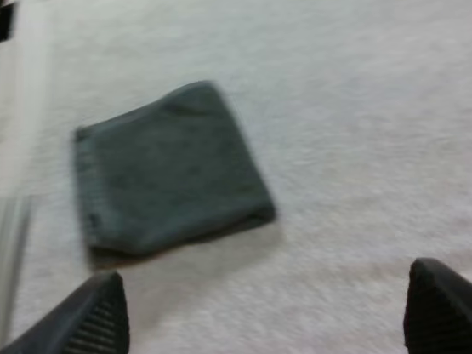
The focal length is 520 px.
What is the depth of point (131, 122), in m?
0.452
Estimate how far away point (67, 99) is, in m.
0.493
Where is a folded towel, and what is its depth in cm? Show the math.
Position in the image: (169, 169)
Opposite edges: (78, 198), (247, 148)
Apparent size = sqrt((247 - 78)^2 + (198 - 148)^2) = 176 px
Physical size ≈ 14.1 cm
Distance from the camera = focal length * physical size / apparent size = 520 * 14.1 / 176 = 41.7 cm
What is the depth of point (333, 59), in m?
0.492
